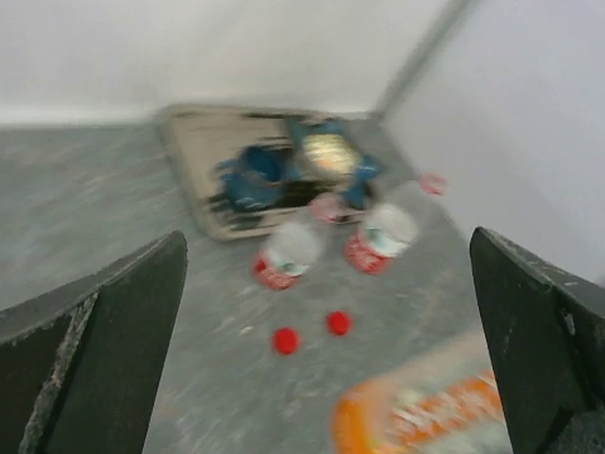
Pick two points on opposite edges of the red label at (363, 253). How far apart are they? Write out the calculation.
True size ≈ 6.5 cm
Opposite edges: (347, 240), (383, 271)
Size in pixels = sqrt((383 - 347)^2 + (271 - 240)^2) = 48 px
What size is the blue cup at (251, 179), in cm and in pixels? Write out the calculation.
True size ≈ 9.4 cm
Opposite edges: (225, 193), (282, 164)
Size in pixels = sqrt((282 - 225)^2 + (193 - 164)^2) = 64 px
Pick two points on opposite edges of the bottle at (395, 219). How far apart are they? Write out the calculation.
True size ≈ 6.8 cm
Opposite edges: (379, 203), (416, 240)
Size in pixels = sqrt((416 - 379)^2 + (240 - 203)^2) = 52 px
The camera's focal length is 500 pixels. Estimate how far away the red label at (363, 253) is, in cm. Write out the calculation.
Distance from the camera = focal length * true size / size in pixels = 500 * 6.5 / 48 = 67.7 cm
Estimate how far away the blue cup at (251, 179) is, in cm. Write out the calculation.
Distance from the camera = focal length * true size / size in pixels = 500 * 9.4 / 64 = 73.4 cm
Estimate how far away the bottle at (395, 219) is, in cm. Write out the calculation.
Distance from the camera = focal length * true size / size in pixels = 500 * 6.8 / 52 = 65.4 cm
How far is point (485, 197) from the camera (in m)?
0.953
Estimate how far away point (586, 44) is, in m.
0.795
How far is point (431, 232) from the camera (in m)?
0.905
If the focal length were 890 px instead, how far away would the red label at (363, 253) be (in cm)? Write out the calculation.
Distance from the camera = focal length * true size / size in pixels = 890 * 6.5 / 48 = 120.5 cm
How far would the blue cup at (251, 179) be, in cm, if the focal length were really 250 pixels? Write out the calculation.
Distance from the camera = focal length * true size / size in pixels = 250 * 9.4 / 64 = 36.7 cm
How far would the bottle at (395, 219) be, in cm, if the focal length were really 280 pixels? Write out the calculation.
Distance from the camera = focal length * true size / size in pixels = 280 * 6.8 / 52 = 36.6 cm
